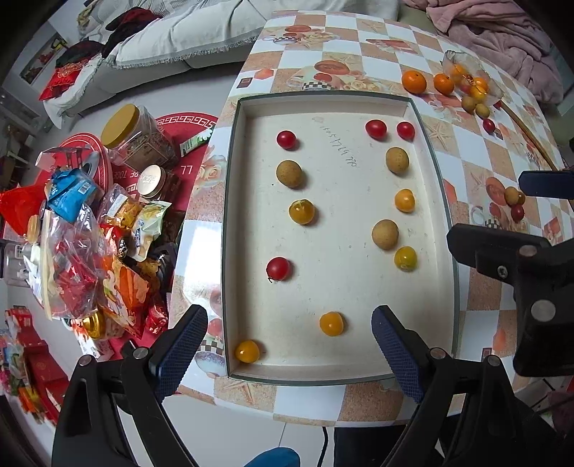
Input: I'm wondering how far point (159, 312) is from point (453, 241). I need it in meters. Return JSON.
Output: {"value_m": 0.424}
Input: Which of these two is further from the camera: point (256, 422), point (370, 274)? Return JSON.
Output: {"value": "point (256, 422)"}
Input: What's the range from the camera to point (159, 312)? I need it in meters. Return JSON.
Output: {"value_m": 0.339}
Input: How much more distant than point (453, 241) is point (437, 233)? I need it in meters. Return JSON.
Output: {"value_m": 0.109}
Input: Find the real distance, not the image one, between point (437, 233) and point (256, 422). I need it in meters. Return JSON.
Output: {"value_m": 0.912}
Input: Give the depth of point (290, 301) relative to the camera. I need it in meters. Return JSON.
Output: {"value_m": 0.199}
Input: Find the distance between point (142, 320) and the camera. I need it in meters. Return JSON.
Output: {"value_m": 0.342}
